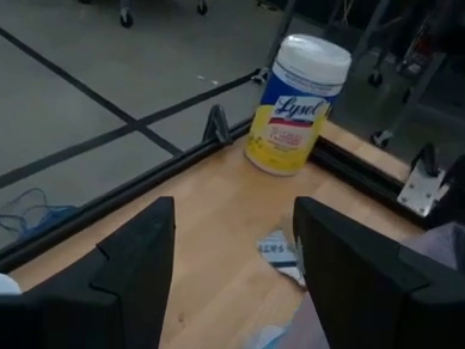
Quick check: fingertips to the small printed scrap seen at <276, 251>, along the approach axis, how far in meters? No need to be exact. Return JSON.
Answer: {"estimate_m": 0.34}
Relative to where the hand is now, is the small printed scrap seen at <276, 251> left or right? Return JSON.
Answer: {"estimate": "right"}
Give the up/down error between the gripper's forward axis and the small printed scrap seen at <276, 251>, measured in the wrist camera view. (in meters) No need to be exact. Return JSON. Positive means up.
Answer: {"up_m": -0.25}
